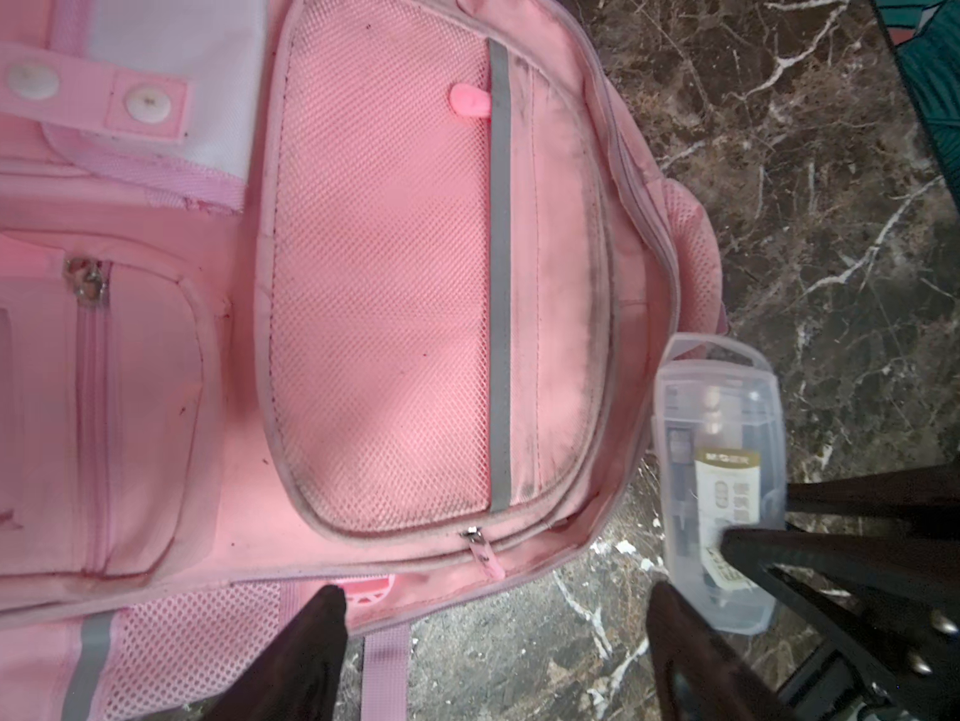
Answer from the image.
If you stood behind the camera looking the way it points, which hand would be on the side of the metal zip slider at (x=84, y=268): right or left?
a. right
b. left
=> b
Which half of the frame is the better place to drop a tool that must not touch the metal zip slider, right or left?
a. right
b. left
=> a
